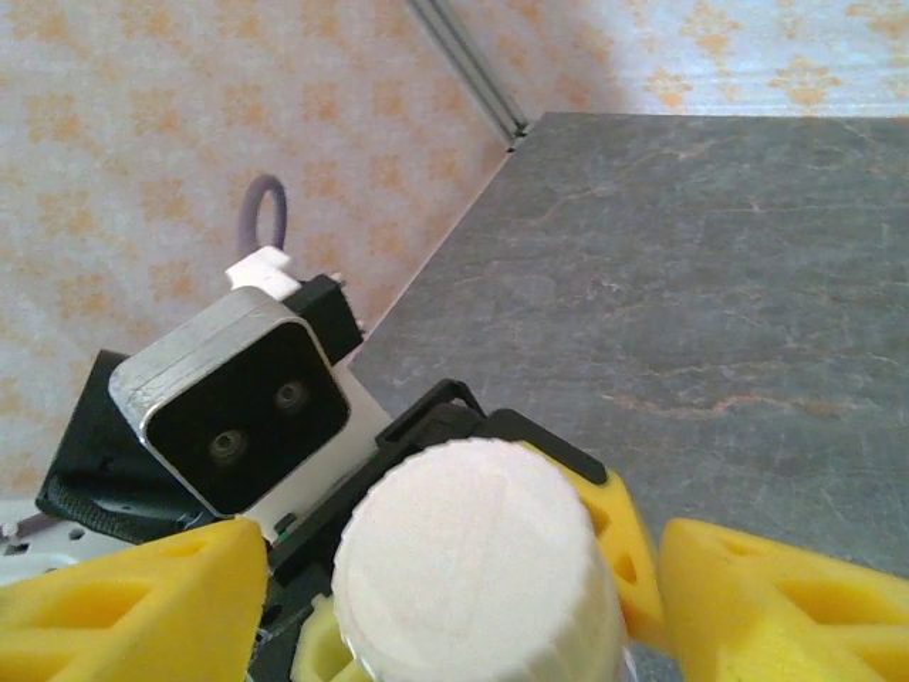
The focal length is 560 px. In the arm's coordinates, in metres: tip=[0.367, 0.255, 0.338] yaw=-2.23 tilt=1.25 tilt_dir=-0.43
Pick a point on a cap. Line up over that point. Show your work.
Cap: pixel (476, 569)
Spot straight below the gripper: (462, 545)
Error right in the picture ~ 0.009 m
Error up in the picture ~ -0.008 m
Picture right, in the arm's axes = (cos(yaw), sin(yaw)) = (cos(-2.23), sin(-2.23)) = (-0.612, -0.790)
Picture up, in the arm's axes = (-sin(yaw), cos(yaw)) = (0.790, -0.612)
Move = error right * picture right + error up * picture up = 0.009 * (-0.612, -0.790) + (-0.008) * (0.790, -0.612) = (-0.012, -0.002) m
Target = tip + move = (0.367, 0.255) + (-0.012, -0.002) = (0.355, 0.253) m
Distance to move = sqrt((-0.012)**2 + (-0.002)**2) = 0.012 m
Lined up before moving (within 0.02 m)? 0.012 < 0.02, so yes
